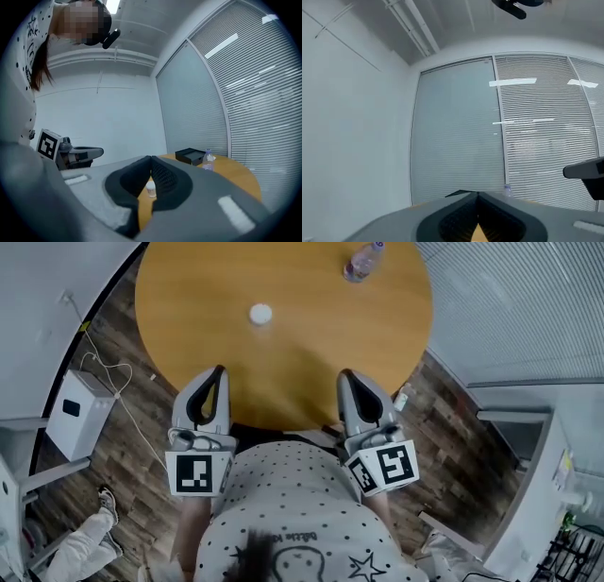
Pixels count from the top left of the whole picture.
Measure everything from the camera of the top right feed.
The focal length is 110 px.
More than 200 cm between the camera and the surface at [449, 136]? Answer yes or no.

no

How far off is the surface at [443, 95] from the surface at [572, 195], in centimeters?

185 cm

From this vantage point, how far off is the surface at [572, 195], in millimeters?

Looks like 470 mm.

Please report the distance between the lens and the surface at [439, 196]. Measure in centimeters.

Maybe 99 cm.

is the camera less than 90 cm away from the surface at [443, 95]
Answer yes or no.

no

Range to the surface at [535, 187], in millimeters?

About 667 mm.

